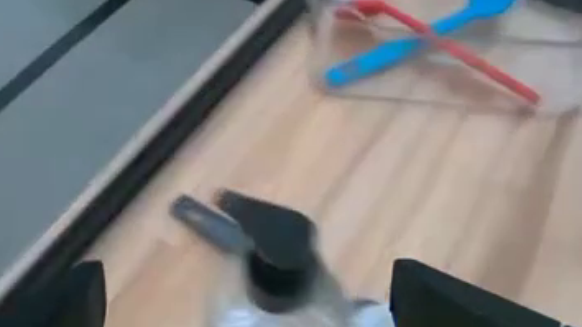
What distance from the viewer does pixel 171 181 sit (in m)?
0.427

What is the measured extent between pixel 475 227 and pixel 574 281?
0.072 metres

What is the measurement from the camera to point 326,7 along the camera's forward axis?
0.538 m

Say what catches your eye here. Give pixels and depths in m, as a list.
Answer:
- bottle (281,298): 0.201 m

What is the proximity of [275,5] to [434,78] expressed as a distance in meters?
0.167

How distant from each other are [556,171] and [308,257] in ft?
1.088

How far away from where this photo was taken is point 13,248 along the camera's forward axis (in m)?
1.277

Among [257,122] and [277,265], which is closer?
[277,265]

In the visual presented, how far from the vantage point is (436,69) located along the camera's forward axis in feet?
1.665

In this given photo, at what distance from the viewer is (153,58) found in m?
1.682

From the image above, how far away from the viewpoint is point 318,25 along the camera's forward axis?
0.504 metres

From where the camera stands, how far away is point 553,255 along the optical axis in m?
0.411

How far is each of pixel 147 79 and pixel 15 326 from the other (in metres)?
1.641

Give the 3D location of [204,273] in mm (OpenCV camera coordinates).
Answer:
(-64, 81, 384)

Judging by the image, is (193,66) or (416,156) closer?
(416,156)

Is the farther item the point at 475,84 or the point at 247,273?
the point at 475,84

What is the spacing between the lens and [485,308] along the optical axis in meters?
0.086

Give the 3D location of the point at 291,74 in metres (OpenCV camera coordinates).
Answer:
(-0.002, -0.081, 0.501)
